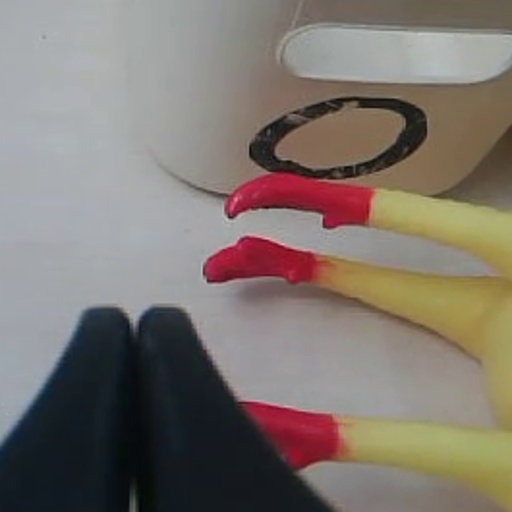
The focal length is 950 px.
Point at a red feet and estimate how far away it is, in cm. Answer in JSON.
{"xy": [342, 203], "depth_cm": 30.9}
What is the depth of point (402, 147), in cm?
36.6
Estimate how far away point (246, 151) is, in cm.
36.5
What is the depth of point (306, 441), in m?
0.265
